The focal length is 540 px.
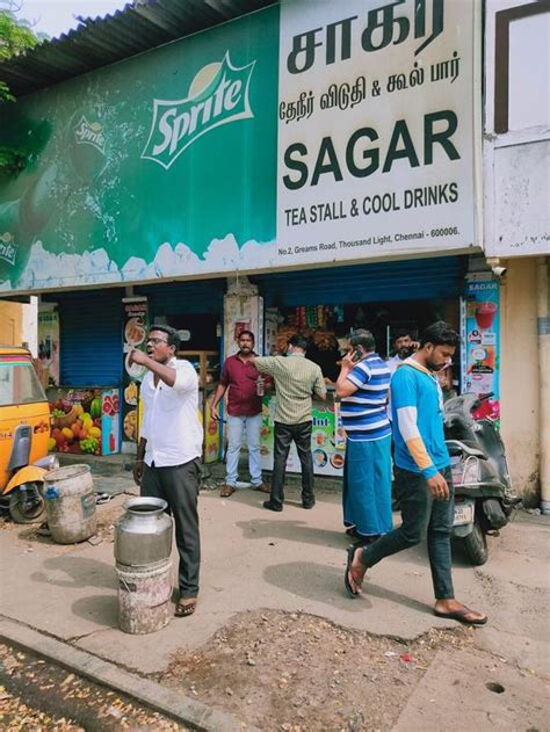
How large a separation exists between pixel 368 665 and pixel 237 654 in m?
0.76

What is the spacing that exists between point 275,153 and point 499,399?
155 inches

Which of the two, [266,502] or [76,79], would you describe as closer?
[266,502]

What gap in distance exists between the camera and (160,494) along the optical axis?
3.76 meters

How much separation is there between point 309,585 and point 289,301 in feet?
14.9

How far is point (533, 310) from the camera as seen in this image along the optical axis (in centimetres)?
607

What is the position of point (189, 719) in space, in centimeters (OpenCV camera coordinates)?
(-41, 171, 260)

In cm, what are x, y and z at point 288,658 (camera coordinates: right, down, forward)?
(8, 168, 309)

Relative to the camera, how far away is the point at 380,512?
4.60 metres

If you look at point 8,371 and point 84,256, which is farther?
point 84,256

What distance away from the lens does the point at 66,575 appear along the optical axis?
4.39 meters

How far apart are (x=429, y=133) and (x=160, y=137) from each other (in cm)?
393

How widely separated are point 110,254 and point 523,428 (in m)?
6.09

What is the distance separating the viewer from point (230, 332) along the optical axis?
804 centimetres

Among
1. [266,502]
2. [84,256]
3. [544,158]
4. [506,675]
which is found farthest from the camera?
[84,256]

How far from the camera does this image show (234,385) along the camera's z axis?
6.88 m

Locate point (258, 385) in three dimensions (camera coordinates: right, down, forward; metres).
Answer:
(-0.22, 0.25, 6.90)

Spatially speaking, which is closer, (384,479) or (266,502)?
(384,479)

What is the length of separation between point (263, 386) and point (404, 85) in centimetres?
385

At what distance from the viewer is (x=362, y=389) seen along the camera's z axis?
455cm

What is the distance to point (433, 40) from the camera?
5480mm

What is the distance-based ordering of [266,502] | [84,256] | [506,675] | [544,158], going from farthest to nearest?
1. [84,256]
2. [266,502]
3. [544,158]
4. [506,675]

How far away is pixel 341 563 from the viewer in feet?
14.8
